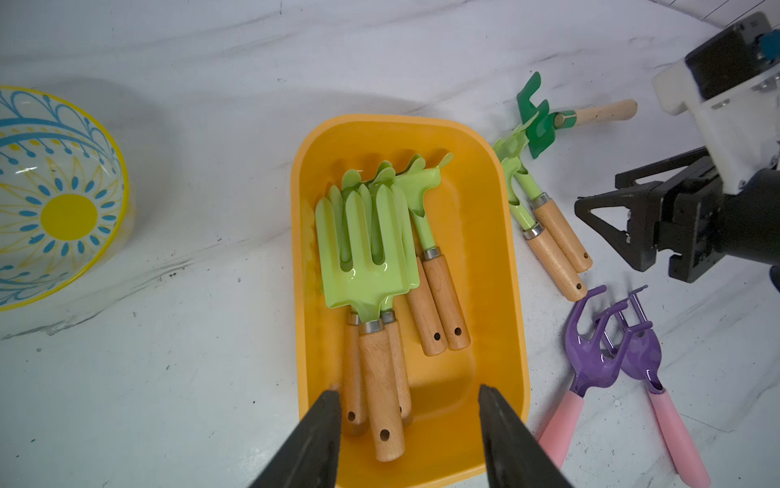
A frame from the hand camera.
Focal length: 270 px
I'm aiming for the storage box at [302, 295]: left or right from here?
left

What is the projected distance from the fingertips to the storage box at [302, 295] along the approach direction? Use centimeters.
7.9

